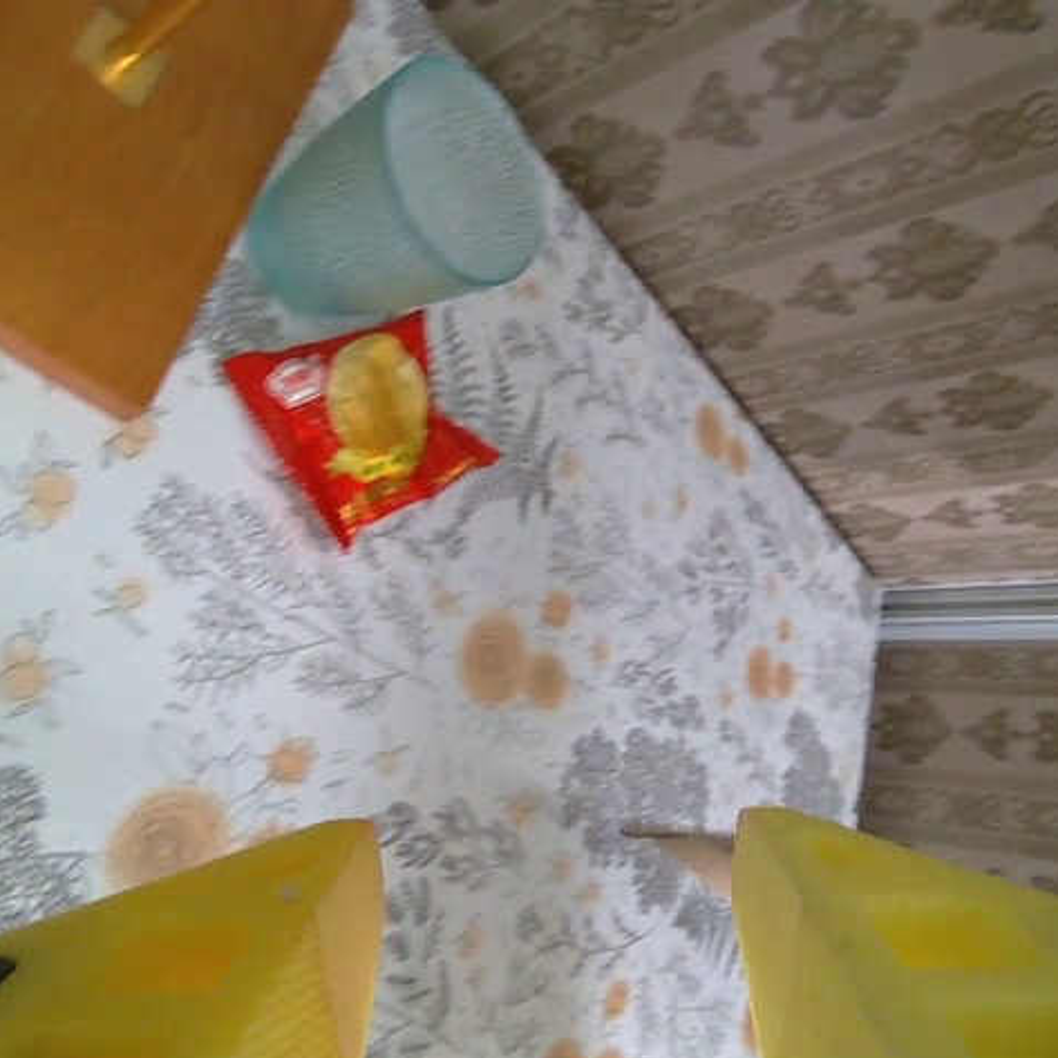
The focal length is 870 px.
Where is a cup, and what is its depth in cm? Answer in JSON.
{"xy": [397, 189], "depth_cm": 27.0}
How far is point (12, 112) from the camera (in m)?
0.261
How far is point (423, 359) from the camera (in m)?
0.385
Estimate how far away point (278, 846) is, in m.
0.084
